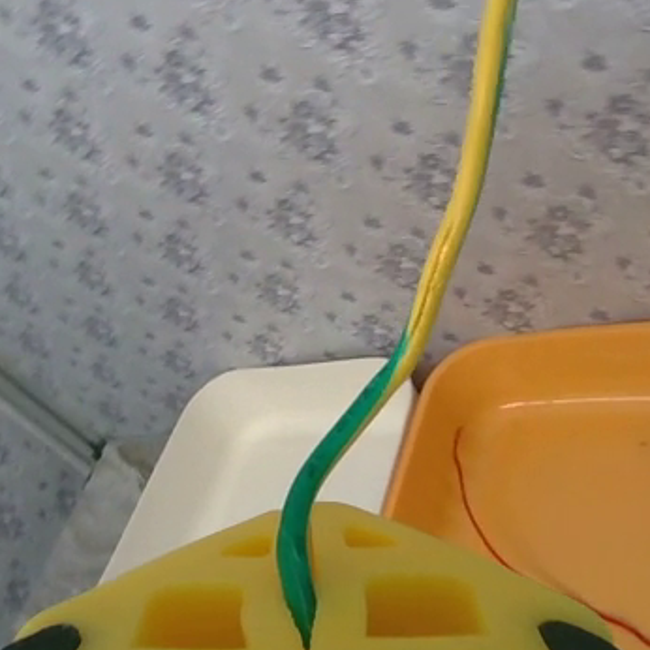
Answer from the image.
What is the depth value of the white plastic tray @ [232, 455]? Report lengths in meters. 0.734 m.
